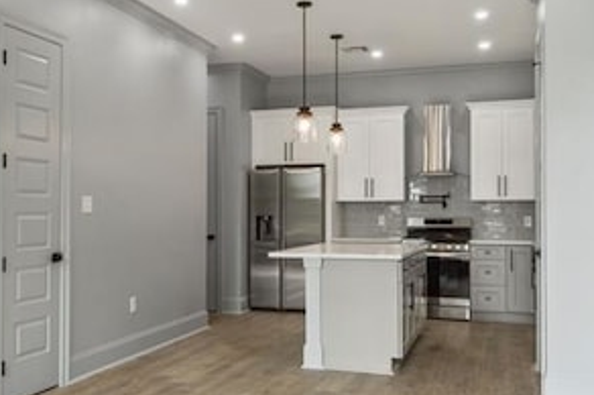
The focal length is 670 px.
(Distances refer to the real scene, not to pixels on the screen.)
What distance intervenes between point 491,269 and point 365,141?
2063mm

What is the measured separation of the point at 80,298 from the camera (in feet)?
15.9

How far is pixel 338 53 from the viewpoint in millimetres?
7551

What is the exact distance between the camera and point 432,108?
8101mm

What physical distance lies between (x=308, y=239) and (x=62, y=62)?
410 centimetres

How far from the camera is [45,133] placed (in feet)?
14.8

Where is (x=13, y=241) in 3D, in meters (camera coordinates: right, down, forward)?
(-1.81, 0.28, 4.19)

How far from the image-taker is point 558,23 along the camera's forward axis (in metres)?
4.42

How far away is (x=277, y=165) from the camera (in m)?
8.23

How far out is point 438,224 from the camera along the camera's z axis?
8124 millimetres

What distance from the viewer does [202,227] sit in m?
6.97

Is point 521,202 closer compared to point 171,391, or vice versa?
point 171,391

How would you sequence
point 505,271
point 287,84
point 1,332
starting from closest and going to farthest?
point 1,332 < point 505,271 < point 287,84

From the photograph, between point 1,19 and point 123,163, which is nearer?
point 1,19

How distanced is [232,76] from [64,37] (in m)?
3.62

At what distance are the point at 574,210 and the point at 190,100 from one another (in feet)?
12.4

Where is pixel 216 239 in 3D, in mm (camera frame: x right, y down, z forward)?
(-985, 499, 8136)

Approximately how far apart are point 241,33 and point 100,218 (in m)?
2.50

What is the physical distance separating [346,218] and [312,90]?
69.1 inches

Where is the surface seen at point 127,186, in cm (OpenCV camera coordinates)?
(-142, -10, 553)

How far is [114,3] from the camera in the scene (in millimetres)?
5294

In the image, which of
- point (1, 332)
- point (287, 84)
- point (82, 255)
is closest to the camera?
point (1, 332)

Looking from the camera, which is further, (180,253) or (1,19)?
(180,253)
